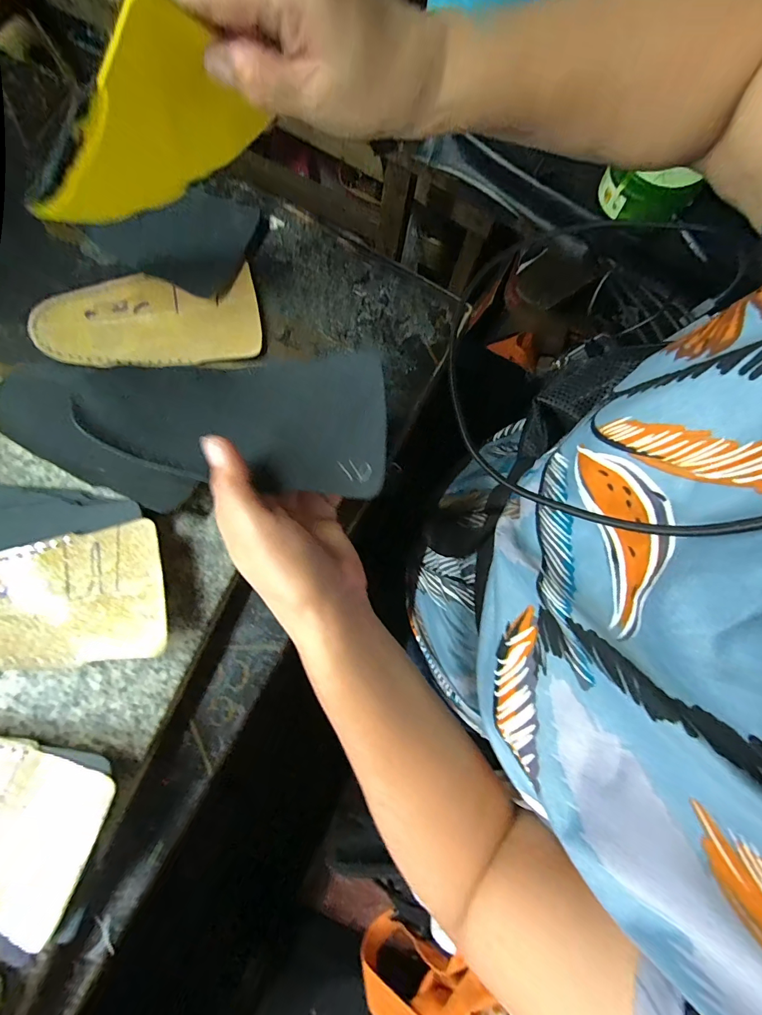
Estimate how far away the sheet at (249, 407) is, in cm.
22.9
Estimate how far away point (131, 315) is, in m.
0.30
